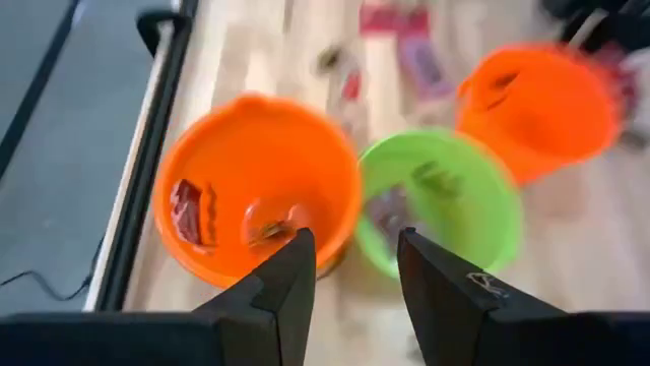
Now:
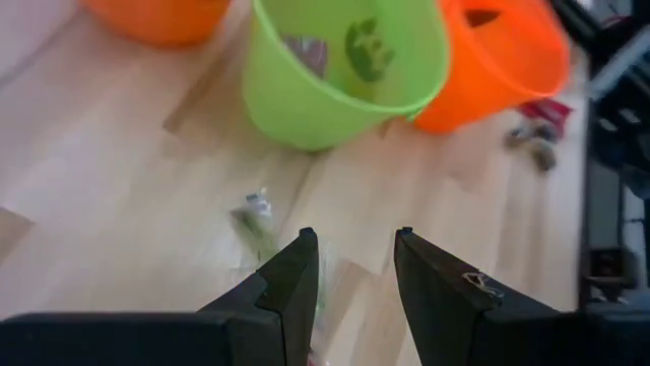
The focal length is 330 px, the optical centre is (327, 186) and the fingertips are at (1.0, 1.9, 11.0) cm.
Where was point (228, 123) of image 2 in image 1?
[370, 287]
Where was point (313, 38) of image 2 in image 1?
[389, 186]
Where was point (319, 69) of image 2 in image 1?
[402, 207]
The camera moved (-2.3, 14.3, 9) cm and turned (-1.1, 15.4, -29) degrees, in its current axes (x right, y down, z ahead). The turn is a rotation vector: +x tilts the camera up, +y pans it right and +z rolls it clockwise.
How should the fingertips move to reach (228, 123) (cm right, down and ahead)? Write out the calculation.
Match in image 1: (370, 287)
Lens distortion: small
Corrected for the turn = (370, 287) rotated by (1.1, -15.4, 29) degrees = (231, 268)
Disparity in y = 268 - 123 = 145 px
Pixels from centre = 268 - 186 = 82 px
Depth = (focal length * move down - pixels from centre * move ahead) / disparity = (330 * 14.3 - 82 * 9) / 145 = (4719 - 738) / 145 = 3981 / 145 = 27.5 cm
Right of the camera = (x - centre x) * depth / focal length = (228 - 327) * 27.5 / 330 = -8.2 cm
Down from the camera = (y - centre y) * depth / focal length = (123 - 186) * 27.5 / 330 = -5.2 cm
From the fingertips = (right, down, depth) - fingertips = (-8.2, -5.2, 27.5) - (1.0, 1.9, 11.0) = (-9.2, -7.1, 16.5) cm
Between the fingers? no
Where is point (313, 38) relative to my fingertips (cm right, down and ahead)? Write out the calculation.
Match in image 1: (389, 186)
Lens distortion: small
Corrected for the turn = (389, 186) rotated by (1.1, -15.4, 29) degrees = (297, 188)
Disparity in y = 188 - 38 = 150 px
Pixels from centre = 188 - 186 = 2 px
Depth = (focal length * move down - pixels from centre * move ahead) / disparity = (330 * 14.3 - 2 * 9) / 150 = (4719 - 18) / 150 = 4701 / 150 = 31.3 cm
Right of the camera = (x - centre x) * depth / focal length = (313 - 327) * 31.3 / 330 = -1.3 cm
Down from the camera = (y - centre y) * depth / focal length = (38 - 186) * 31.3 / 330 = -14.0 cm
From the fingertips = (right, down, depth) - fingertips = (-1.3, -14.0, 31.3) - (1.0, 1.9, 11.0) = (-2.3, -15.9, 20.3) cm
Between the fingers? no
